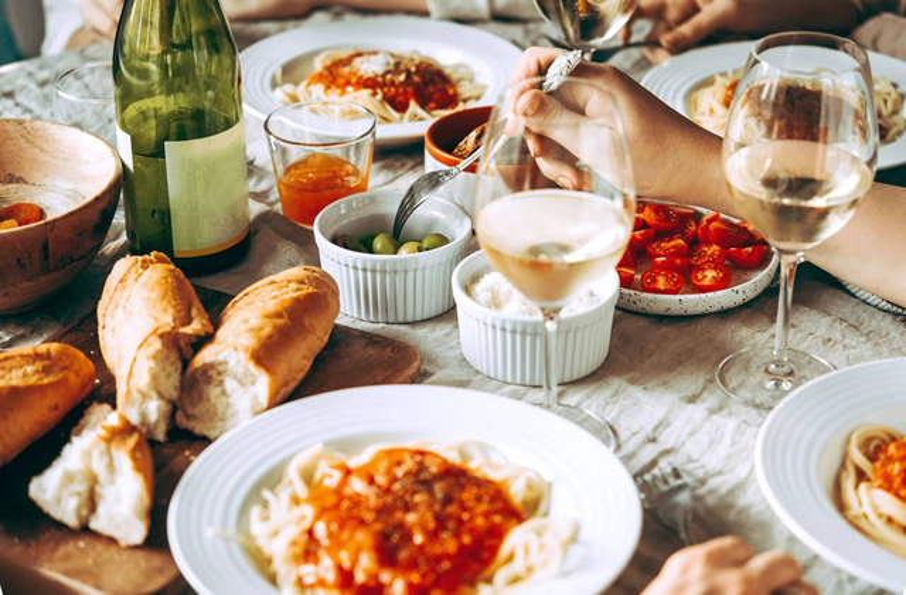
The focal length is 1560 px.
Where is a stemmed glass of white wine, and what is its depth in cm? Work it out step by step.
Position in the image: (796, 177)
Endpoints: (765, 407), (816, 33)
Size in pixels = sqrt((816 - 765)^2 + (407 - 33)^2) = 377 px
Real size: about 21.2 cm
Depth = focal length * real size / size in pixels = 1560 * 21.2 / 377 = 87.7 cm
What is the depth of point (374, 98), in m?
1.32
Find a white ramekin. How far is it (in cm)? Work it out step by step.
Position in the image: (527, 333)
Endpoints: (459, 323), (609, 343)
Size in pixels = sqrt((609 - 459)^2 + (343 - 323)^2) = 151 px
Real size: about 9.4 cm
Depth = focal length * real size / size in pixels = 1560 * 9.4 / 151 = 97.1 cm
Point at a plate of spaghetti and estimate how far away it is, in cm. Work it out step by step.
Position in the image: (380, 71)
Endpoints: (244, 71), (515, 63)
Size in pixels = sqrt((515 - 244)^2 + (71 - 63)^2) = 271 px
Real size: about 24.0 cm
Depth = focal length * real size / size in pixels = 1560 * 24.0 / 271 = 138.2 cm
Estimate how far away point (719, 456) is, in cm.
91.6
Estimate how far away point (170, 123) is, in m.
1.09
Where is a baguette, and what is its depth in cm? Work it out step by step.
Position in the image: (149, 337)
Endpoints: (149, 437), (152, 252)
Size in pixels = sqrt((152 - 149)^2 + (437 - 252)^2) = 185 px
Real size: about 11.1 cm
Depth = focal length * real size / size in pixels = 1560 * 11.1 / 185 = 93.6 cm
